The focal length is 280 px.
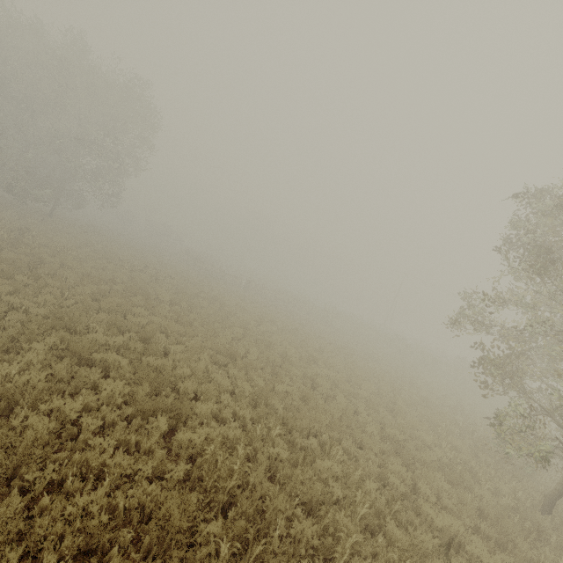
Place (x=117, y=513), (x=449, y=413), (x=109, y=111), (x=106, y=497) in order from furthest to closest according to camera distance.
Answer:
(x=109, y=111)
(x=449, y=413)
(x=106, y=497)
(x=117, y=513)

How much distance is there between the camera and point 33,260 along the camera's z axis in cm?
1419

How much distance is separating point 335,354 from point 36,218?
94.9 feet

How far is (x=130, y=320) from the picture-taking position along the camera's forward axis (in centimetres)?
1181

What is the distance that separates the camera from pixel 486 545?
679 centimetres

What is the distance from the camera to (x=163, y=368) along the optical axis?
8.83 metres

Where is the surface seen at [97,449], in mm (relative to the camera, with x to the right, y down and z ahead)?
(-3447, 3135, 5266)

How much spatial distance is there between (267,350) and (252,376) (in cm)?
356

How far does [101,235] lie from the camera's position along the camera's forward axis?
97.6 feet

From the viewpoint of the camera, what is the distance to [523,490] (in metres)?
9.88

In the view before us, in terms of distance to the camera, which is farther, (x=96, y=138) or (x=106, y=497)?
(x=96, y=138)

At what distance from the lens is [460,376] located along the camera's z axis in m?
27.3

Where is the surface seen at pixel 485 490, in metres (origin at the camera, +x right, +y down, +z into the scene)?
(6.31, 6.48, 8.73)

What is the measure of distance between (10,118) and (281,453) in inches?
1364

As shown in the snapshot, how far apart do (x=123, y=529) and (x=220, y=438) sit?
6.86 feet

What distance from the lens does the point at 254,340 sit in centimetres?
1589

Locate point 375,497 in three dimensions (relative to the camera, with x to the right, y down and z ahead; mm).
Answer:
(2270, 5232, 6820)

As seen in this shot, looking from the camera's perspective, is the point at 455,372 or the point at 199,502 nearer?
the point at 199,502

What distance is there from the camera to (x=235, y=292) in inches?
1120

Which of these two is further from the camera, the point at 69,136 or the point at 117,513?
the point at 69,136

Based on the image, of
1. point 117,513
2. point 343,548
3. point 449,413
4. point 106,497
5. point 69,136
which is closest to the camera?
point 117,513

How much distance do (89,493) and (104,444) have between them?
2.51 ft
